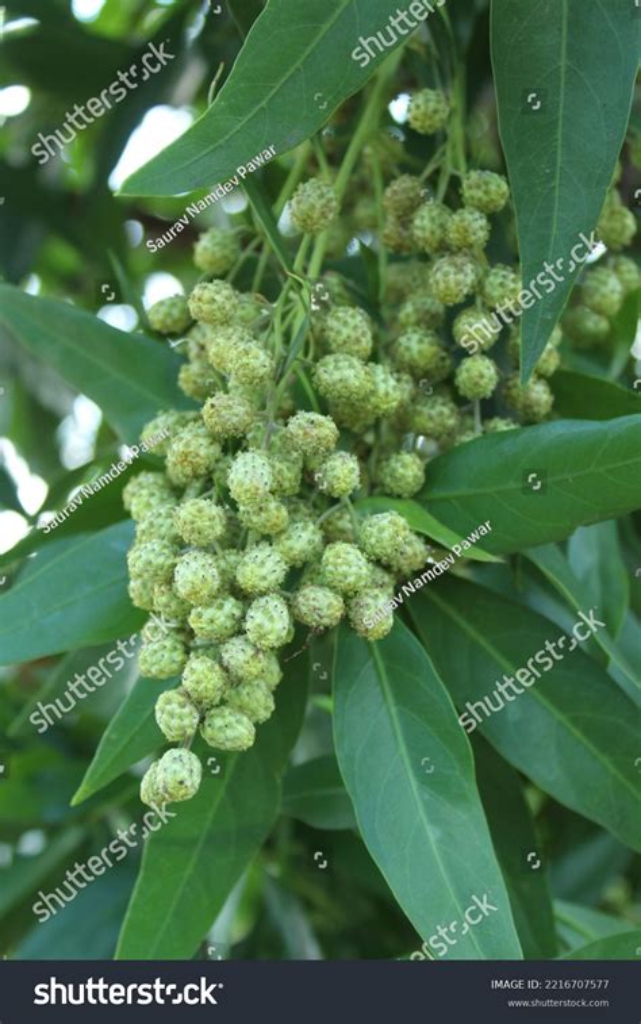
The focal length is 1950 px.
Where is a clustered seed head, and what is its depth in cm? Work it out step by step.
Location: (329, 425)
Endpoints: (145, 798), (496, 165)
Apparent span = sqrt((496 - 145)^2 + (798 - 165)^2) = 724 px
True span ≈ 11.4 cm
Distance from the camera = focal length * true span / apparent span = 1950 * 11.4 / 724 = 30.7 cm
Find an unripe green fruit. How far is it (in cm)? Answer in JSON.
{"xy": [191, 455], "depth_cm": 30.0}
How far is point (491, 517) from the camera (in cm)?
31.1
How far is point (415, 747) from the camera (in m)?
0.31
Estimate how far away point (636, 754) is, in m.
0.33
